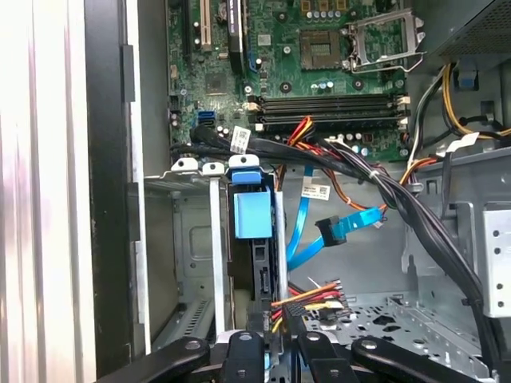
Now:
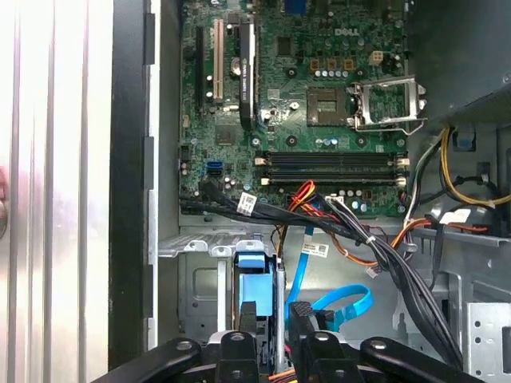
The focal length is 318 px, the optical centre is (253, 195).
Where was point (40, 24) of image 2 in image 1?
out of view
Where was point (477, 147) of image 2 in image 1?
[480, 85]
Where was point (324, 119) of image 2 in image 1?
[318, 63]
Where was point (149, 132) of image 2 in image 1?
[128, 41]
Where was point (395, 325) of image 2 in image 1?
[405, 267]
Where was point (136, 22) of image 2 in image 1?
out of view
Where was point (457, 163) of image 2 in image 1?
[459, 105]
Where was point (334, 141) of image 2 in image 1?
[330, 84]
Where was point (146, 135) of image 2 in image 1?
[125, 43]
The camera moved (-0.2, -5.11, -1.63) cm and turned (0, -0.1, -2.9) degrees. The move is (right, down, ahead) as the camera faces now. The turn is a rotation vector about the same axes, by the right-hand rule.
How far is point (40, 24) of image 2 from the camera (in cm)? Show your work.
Same point in image 1: out of view, so can't triangulate
Estimated depth ~ 36.5 cm
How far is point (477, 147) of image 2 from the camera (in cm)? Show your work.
Same point in image 1: (480, 85)
Lens distortion: small
Without the rotation = (480, 85) rotated by (0, 0.1, 2.9) degrees = (486, 97)
Shift in y = 97 - 147 = -50 px
Pixels from centre = 97 - 195 = -98 px
Depth = (focal length * move down - pixels from centre * move ahead) / shift = (318 * (-5.11) - (-98) * (-1.63)) / (-50) = (-1624.98 - 159.74) / (-50) = -1784.72 / (-50) = 35.7 cm
